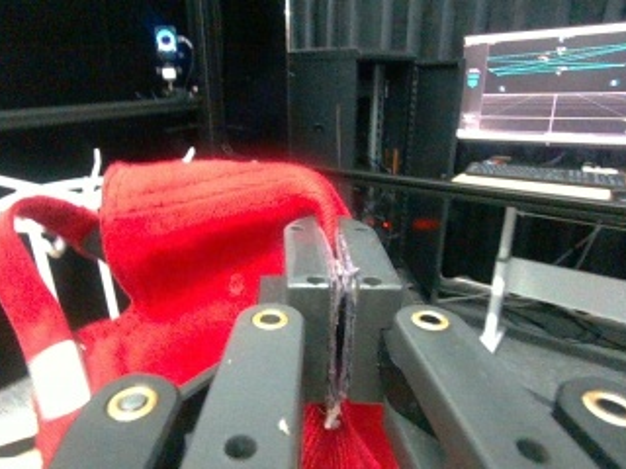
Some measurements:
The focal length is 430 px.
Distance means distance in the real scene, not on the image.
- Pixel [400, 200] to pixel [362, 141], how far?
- 0.34 m
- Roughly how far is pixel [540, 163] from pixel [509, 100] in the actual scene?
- 0.24 m
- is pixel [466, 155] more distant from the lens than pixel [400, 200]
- no
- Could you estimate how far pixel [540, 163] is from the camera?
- 1.50 m
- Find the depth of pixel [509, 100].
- 1.48 m
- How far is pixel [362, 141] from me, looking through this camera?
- 2.11 m
